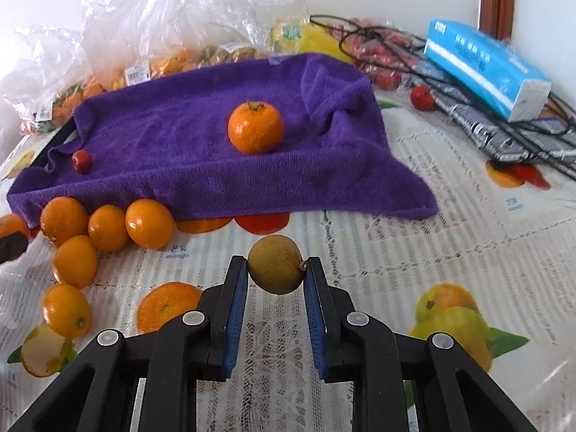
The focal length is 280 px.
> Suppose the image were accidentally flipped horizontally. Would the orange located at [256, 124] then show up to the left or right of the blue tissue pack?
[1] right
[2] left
[1] right
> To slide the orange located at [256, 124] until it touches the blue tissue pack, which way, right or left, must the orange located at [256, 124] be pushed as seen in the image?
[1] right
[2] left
[1] right
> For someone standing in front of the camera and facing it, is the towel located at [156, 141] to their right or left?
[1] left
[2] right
[2] right
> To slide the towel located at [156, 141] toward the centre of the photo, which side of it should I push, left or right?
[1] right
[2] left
[2] left
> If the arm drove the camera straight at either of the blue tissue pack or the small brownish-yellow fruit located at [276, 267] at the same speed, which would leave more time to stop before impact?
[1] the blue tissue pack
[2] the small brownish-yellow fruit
[1] the blue tissue pack
